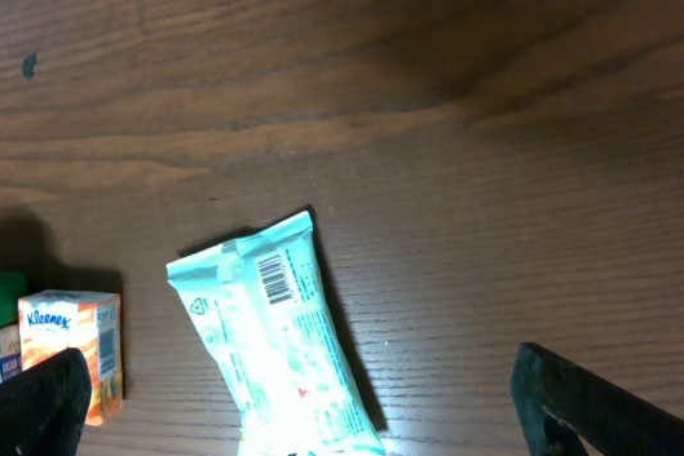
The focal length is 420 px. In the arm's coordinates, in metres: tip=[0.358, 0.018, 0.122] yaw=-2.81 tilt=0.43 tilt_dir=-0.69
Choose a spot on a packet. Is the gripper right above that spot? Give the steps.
Packet: at (247, 284)
Going straight down, the gripper lands at: (352, 281)
Gap right in the picture ~ -0.052 m
Gap up in the picture ~ 0.000 m
Picture right, in the arm's axes = (cos(yaw), sin(yaw)) = (cos(-2.81), sin(-2.81)) = (-0.946, -0.326)
Picture up, in the arm's axes = (-sin(yaw), cos(yaw)) = (0.326, -0.946)
Move = gap right * picture right + gap up * picture up = -0.052 * (-0.946, -0.326) + 0.000 * (0.326, -0.946) = (0.049, 0.017) m
Goal = tip + move = (0.358, 0.018) + (0.049, 0.017) = (0.407, 0.035) m
Length of the move = sqrt(0.049**2 + 0.017**2) = 0.052 m
Lined up (within 0.02 m)? 0.052 >= 0.02, so no
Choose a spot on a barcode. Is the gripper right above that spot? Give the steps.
Barcode: at (269, 265)
Going straight down, the gripper lands at: (352, 281)
Gap right in the picture ~ -0.041 m
Gap up in the picture ~ 0.010 m
Picture right, in the arm's axes = (cos(yaw), sin(yaw)) = (cos(-2.81), sin(-2.81)) = (-0.946, -0.326)
Picture up, in the arm's axes = (-sin(yaw), cos(yaw)) = (0.326, -0.946)
Move = gap right * picture right + gap up * picture up = -0.041 * (-0.946, -0.326) + 0.010 * (0.326, -0.946) = (0.042, 0.004) m
Goal = tip + move = (0.358, 0.018) + (0.042, 0.004) = (0.400, 0.022) m
Length of the move = sqrt(0.042**2 + 0.004**2) = 0.042 m
Lined up (within 0.02 m)? 0.042 >= 0.02, so no
